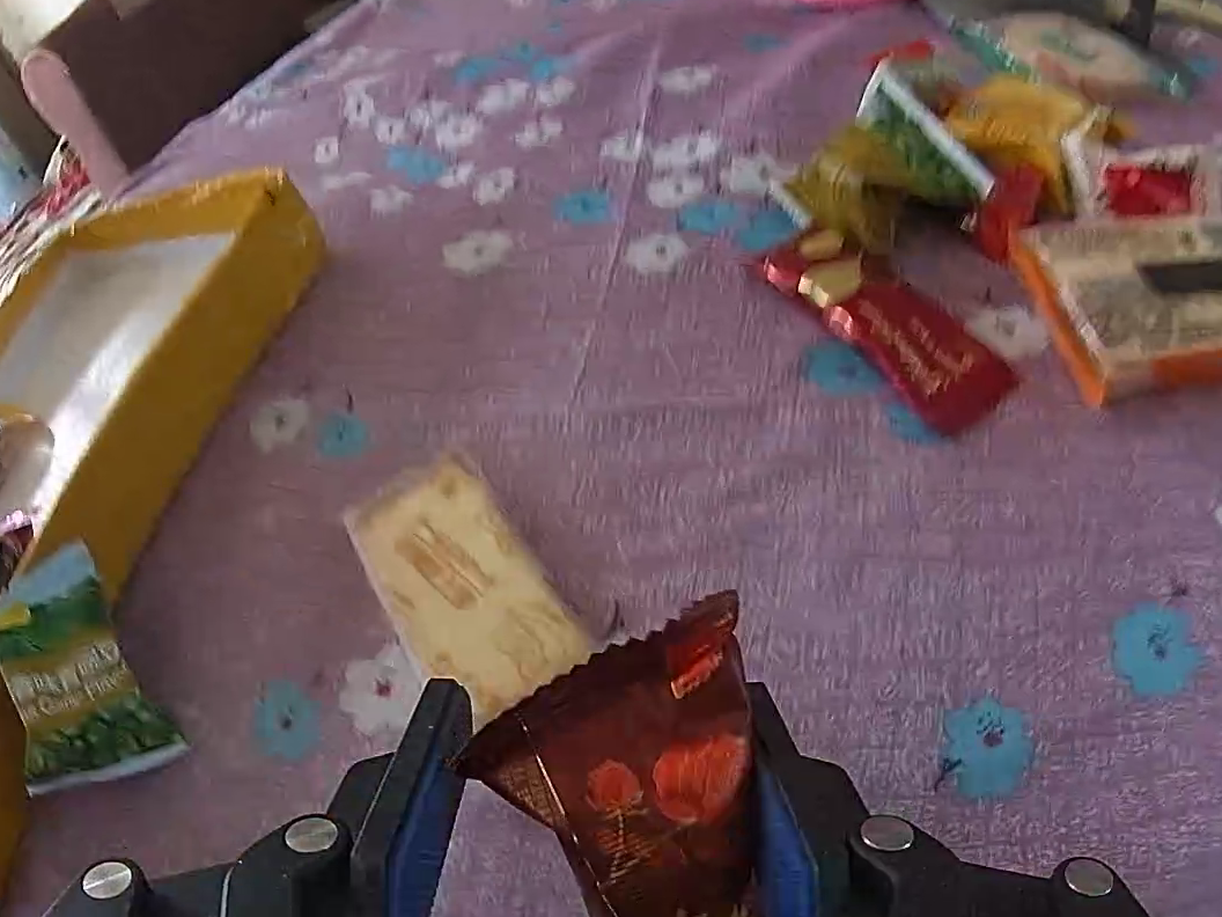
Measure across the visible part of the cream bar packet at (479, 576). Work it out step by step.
Actual span ≈ 3.7 cm
Opposite edges: (396, 635), (525, 544)
Apparent span = √((525 - 396)² + (635 - 544)²) = 158 px
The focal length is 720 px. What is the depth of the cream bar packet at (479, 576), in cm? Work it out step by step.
Depth = focal length · actual span / apparent span = 720 · 3.7 / 158 = 16.9 cm
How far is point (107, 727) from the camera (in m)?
0.162
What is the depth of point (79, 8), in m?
0.803
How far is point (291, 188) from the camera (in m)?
0.248
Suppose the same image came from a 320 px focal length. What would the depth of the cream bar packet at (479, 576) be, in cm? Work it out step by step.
Depth = focal length · actual span / apparent span = 320 · 3.7 / 158 = 7.5 cm
